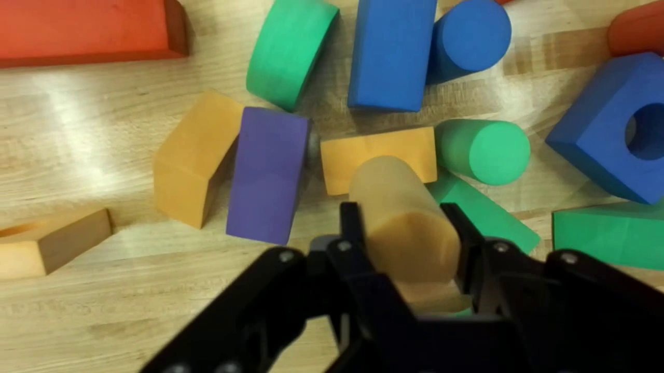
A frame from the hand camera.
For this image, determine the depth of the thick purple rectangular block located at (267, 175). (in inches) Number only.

8.3

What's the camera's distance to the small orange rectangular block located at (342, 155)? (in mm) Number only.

248

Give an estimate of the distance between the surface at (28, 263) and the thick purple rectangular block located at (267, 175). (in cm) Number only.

14.7

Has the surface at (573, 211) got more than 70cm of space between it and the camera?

no

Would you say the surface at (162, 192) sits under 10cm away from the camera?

no

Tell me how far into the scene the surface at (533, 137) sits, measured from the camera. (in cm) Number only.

29.0

